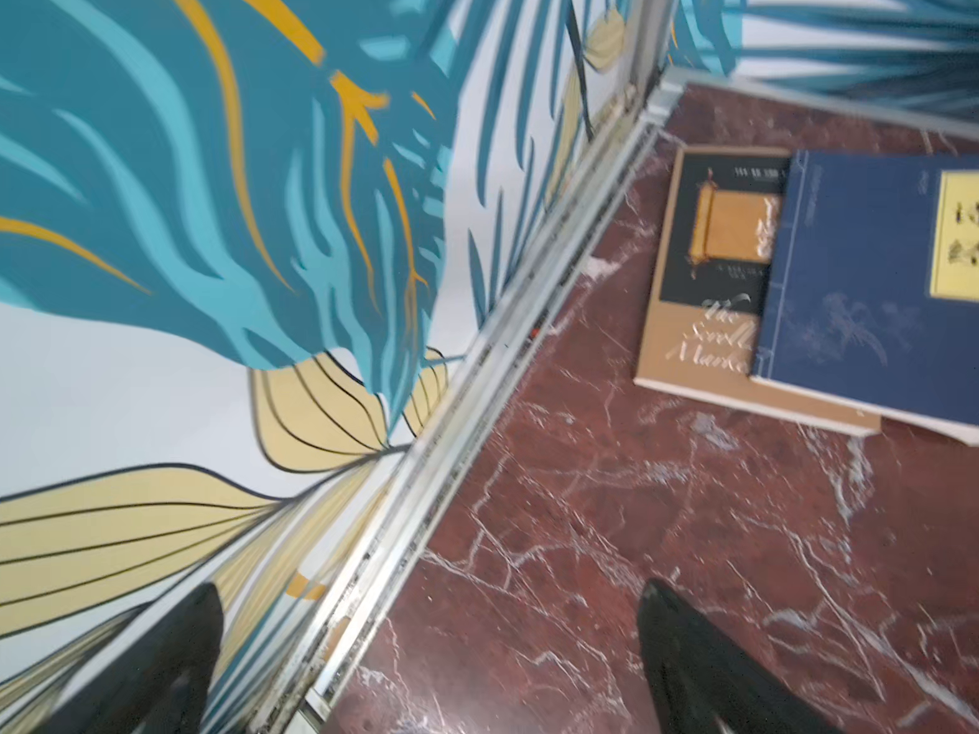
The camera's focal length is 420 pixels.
1. How far left or right, up or down, and forward or back must the fingertips move to reach the dark portrait book at <725, 186>?
Right by 24.7 centimetres, up by 5.2 centimetres, forward by 30.8 centimetres.
2. Along the approach axis, how far is the navy book at <895, 298> ahead of the jaws?
20.5 centimetres.
3. left/right distance from the fingertips to the navy book at <895, 298>
Right by 31.5 centimetres.
